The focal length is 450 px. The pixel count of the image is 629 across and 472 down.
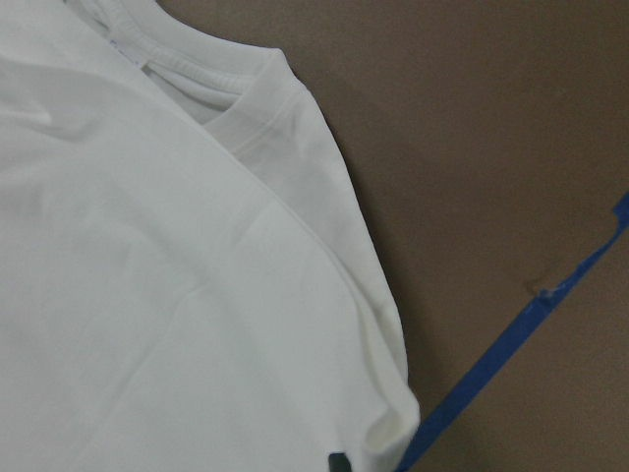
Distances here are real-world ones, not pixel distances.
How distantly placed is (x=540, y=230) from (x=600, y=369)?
0.069 m

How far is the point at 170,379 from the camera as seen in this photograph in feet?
0.814

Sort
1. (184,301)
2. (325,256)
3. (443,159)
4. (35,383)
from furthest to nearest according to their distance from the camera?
(35,383) → (184,301) → (443,159) → (325,256)

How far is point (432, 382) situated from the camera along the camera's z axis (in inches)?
8.84

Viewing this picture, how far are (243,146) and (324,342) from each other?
0.379 ft

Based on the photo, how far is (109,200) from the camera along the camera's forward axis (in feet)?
0.853

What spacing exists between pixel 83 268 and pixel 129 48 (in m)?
0.130

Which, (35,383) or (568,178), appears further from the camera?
(35,383)

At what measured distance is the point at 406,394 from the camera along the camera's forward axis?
165mm

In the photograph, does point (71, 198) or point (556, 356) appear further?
point (71, 198)

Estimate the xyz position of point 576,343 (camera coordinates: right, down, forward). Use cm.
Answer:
(12.1, 5.1, 21.1)

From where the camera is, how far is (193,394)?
244mm

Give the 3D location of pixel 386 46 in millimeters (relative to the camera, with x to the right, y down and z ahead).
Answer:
(36, -96, 233)

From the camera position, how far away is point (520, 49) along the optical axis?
0.219 metres

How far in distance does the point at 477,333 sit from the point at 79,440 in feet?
0.758

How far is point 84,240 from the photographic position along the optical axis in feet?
0.871

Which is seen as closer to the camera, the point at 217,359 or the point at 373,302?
the point at 373,302

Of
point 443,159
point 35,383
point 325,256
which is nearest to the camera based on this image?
point 325,256

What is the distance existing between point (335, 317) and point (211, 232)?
8.6 cm

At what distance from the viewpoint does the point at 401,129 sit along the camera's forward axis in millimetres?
230

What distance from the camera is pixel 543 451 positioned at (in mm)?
213

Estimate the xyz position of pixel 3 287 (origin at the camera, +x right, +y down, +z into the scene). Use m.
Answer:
(-0.191, 0.033, 0.278)

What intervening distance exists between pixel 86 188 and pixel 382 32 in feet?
0.612
